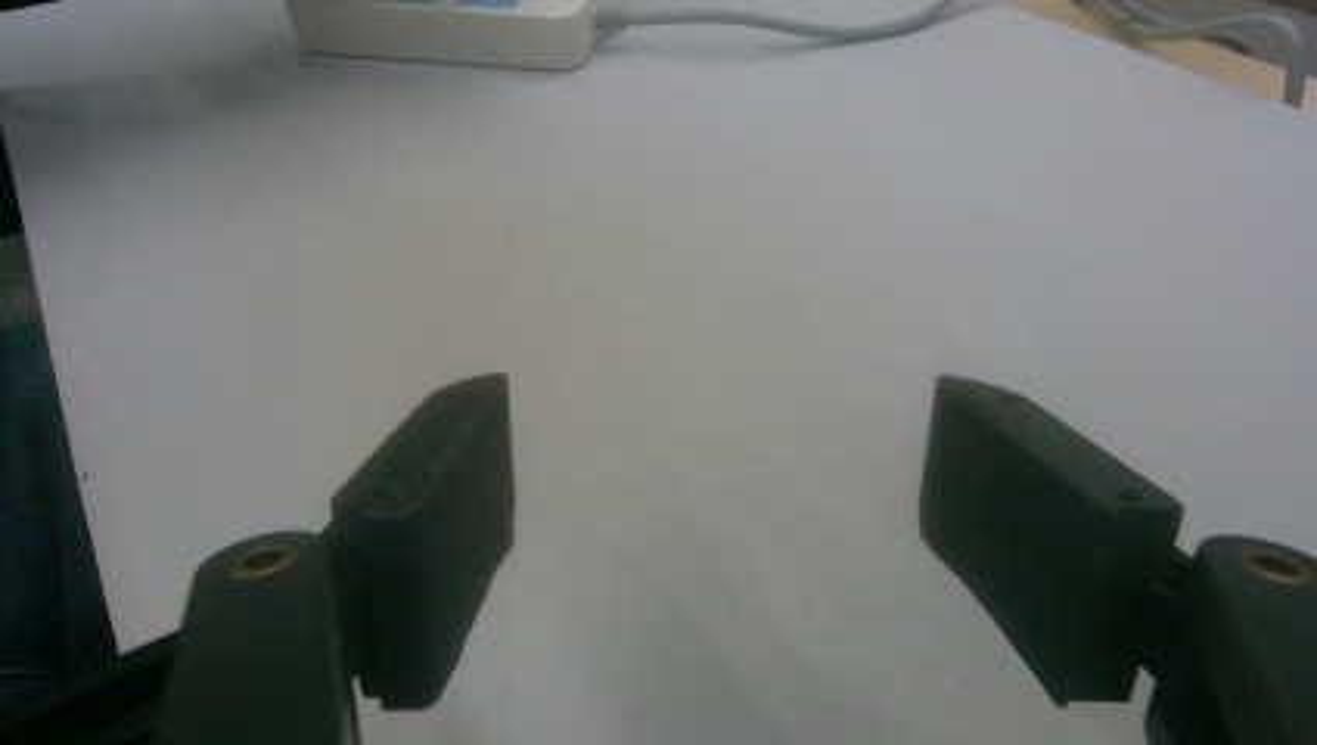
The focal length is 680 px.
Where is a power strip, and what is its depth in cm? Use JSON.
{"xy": [535, 35], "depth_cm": 34.2}
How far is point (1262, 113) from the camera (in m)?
0.32
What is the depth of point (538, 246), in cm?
26.1
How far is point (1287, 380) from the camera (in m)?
0.22
